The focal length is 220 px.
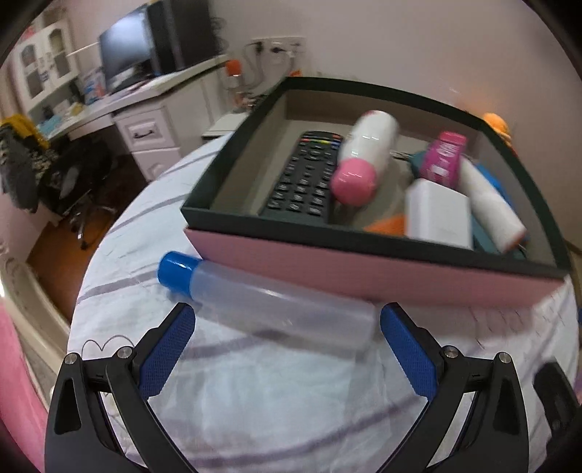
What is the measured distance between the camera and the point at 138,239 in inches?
6.07

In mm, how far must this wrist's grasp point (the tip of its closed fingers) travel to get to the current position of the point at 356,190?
78

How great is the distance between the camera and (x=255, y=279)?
0.374 feet

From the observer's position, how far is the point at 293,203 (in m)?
0.138

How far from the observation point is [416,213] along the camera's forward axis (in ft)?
0.340

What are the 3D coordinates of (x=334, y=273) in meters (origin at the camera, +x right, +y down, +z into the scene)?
(0.023, 0.016, 0.104)

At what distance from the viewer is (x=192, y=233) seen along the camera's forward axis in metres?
0.104

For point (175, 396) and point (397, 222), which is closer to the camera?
point (175, 396)

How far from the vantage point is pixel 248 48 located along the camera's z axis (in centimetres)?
76.0

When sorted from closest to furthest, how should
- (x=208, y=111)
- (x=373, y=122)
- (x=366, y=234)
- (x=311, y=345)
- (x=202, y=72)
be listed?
(x=366, y=234)
(x=311, y=345)
(x=373, y=122)
(x=202, y=72)
(x=208, y=111)

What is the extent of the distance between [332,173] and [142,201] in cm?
17.6

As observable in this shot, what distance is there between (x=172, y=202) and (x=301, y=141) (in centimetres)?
12.9

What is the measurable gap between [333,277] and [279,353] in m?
0.049

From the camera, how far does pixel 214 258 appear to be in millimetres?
118

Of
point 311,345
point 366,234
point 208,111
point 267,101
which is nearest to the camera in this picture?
point 366,234

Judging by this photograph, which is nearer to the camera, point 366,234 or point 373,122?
point 366,234

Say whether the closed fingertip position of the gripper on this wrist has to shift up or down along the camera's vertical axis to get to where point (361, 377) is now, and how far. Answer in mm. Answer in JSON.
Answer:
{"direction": "down", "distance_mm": 38}

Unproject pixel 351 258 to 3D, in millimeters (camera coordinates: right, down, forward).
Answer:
(28, 8, 91)

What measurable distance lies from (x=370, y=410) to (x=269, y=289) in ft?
0.282

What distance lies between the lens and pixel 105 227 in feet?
3.808

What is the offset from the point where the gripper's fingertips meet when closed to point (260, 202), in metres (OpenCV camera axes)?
(-0.018, -0.061, 0.030)

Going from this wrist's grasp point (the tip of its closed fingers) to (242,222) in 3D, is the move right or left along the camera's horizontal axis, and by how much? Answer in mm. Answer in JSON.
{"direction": "left", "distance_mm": 18}

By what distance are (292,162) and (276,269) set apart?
0.099 meters

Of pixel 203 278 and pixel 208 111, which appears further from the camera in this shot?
pixel 208 111

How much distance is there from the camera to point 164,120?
610mm

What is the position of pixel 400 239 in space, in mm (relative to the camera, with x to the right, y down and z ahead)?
(45, 0, 79)

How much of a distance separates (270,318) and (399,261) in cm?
6.6
